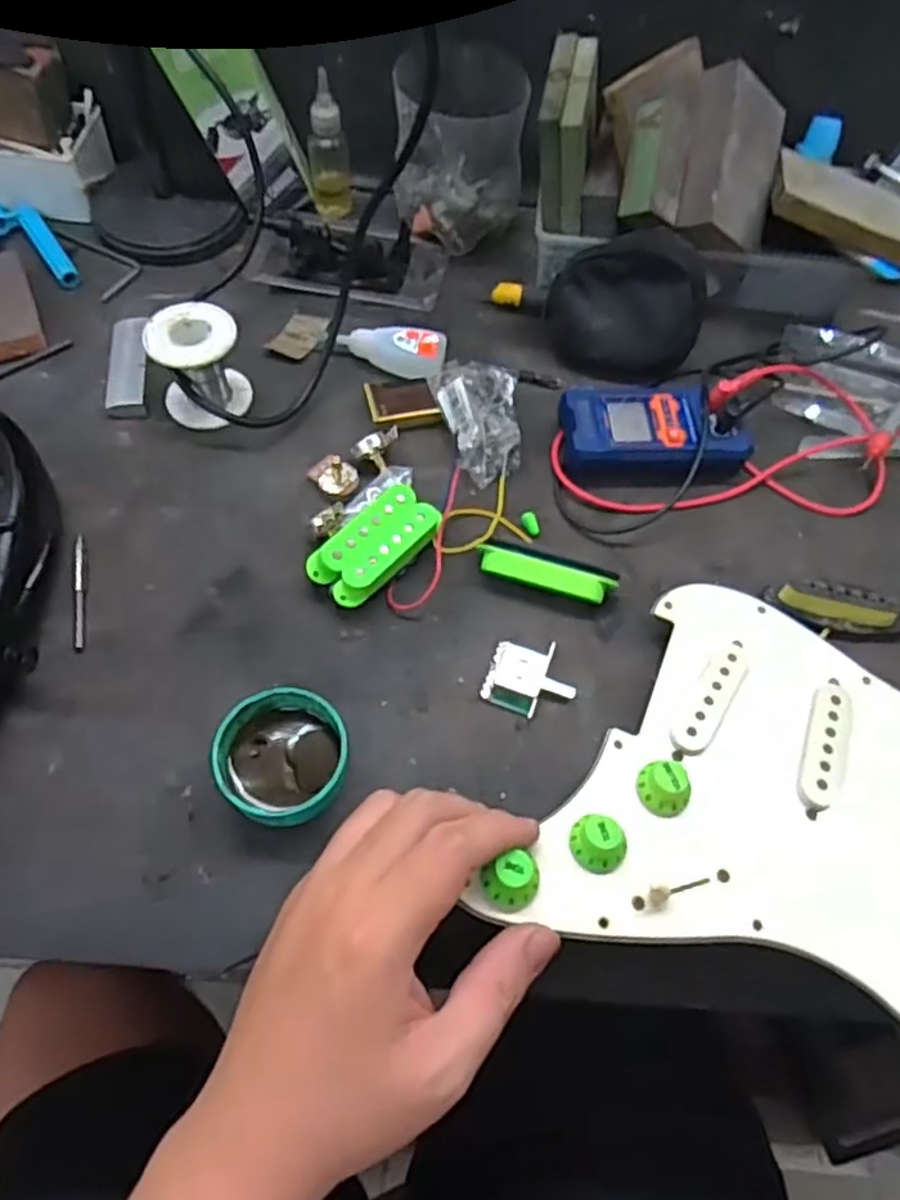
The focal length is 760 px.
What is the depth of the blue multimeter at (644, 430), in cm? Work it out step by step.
Endpoints: (561, 446), (751, 440)
Actual size ≈ 11.9 cm
Size in the image = √((751 - 561)² + (446 - 440)²) = 190 px
Depth = focal length · actual size / size in the image = 760 · 11.9 / 190 = 47.6 cm
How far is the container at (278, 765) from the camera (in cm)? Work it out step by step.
Endpoints: (282, 686), (282, 828)
Actual size ≈ 6.9 cm
Size in the image = 828 - 686 = 142 px
Depth = focal length · actual size / size in the image = 760 · 6.9 / 142 = 36.9 cm
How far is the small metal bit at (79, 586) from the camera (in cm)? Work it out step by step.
Endpoints: (80, 534), (79, 653)
Actual size ≈ 6.6 cm
Size in the image = √((80 - 79)² + (653 - 534)²) = 119 px
Depth = focal length · actual size / size in the image = 760 · 6.6 / 119 = 42.2 cm
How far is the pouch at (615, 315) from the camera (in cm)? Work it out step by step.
Endpoints: (544, 305), (705, 305)
Actual size ≈ 10.7 cm
Size in the image = 705 - 544 = 161 px
Depth = focal length · actual size / size in the image = 760 · 10.7 / 161 = 50.5 cm
